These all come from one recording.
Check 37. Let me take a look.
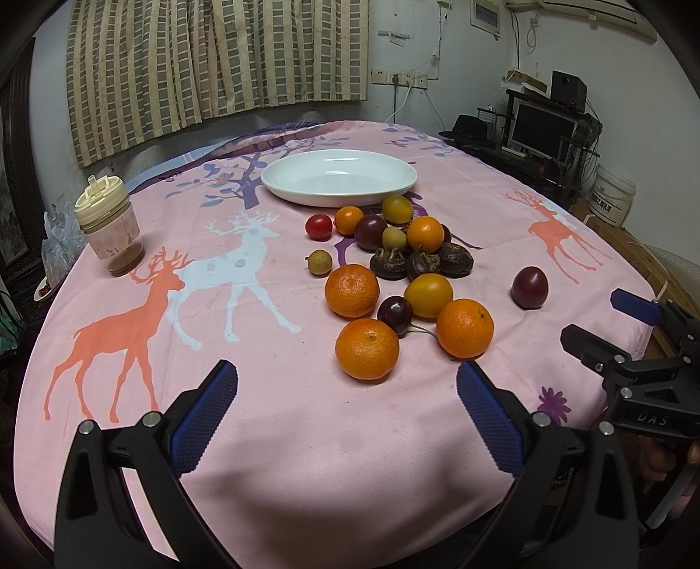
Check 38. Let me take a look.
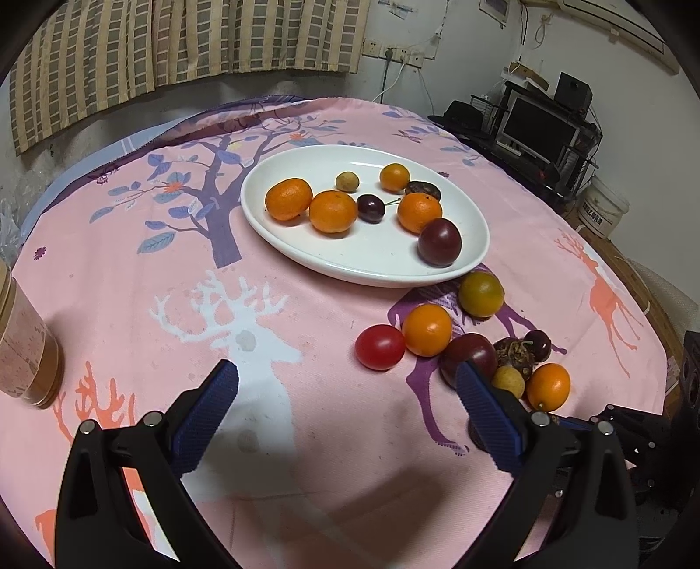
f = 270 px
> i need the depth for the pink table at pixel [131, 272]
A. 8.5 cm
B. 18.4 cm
B.
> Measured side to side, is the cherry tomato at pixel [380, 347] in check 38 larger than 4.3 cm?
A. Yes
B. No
B.
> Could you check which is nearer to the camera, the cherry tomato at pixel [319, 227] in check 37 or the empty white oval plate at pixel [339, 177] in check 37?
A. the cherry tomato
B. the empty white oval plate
A.
